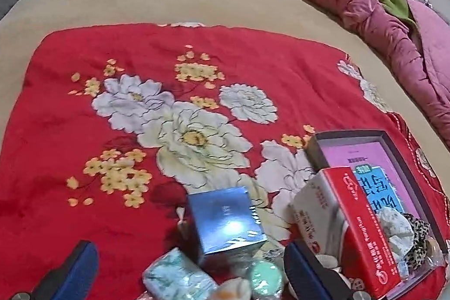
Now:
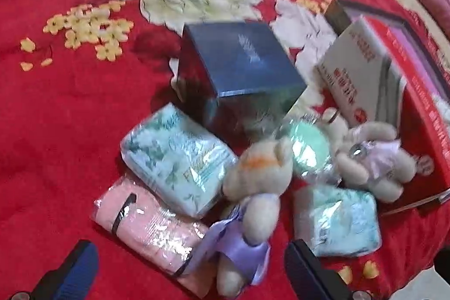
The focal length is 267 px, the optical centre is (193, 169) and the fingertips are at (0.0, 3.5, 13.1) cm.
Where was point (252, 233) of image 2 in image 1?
out of view
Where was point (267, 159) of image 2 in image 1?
[231, 294]
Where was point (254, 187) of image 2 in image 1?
out of view
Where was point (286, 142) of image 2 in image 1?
[244, 283]
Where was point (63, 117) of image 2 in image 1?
[103, 248]
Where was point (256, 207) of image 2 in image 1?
out of view
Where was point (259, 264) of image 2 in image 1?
out of view
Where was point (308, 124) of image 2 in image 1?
[268, 263]
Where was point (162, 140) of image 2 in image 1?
[169, 274]
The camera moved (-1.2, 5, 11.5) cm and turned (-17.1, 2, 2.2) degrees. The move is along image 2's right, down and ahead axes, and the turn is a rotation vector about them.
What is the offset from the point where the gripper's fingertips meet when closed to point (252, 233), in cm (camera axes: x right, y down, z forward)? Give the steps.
Same point in image 1: out of view, so can't triangulate
Depth by eye ≈ 13.8 cm
Right of the camera ≈ 3.2 cm
Down from the camera ≈ 3.4 cm
From the fingertips = (right, down, depth) - fingertips = (3.2, 3.4, 13.8) - (0.0, 3.5, 13.1) = (3.2, -0.1, 0.7) cm
If I closed now, would that point be between the fingertips? maybe
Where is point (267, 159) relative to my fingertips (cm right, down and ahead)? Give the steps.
Same point in image 1: (231, 294)
Lens distortion: too large to triangulate
Depth by eye ≈ 15.3 cm
Right of the camera = (x - centre x) × depth / focal length = (267 - 193) × 15.3 / 267 = 4.2 cm
Down from the camera = (y - centre y) × depth / focal length = (159 - 169) × 15.3 / 267 = -0.6 cm
From the fingertips = (right, down, depth) - fingertips = (4.2, -0.6, 15.3) - (0.0, 3.5, 13.1) = (4.2, -4.1, 2.2) cm
If I closed now, would that point be between the fingertips? no
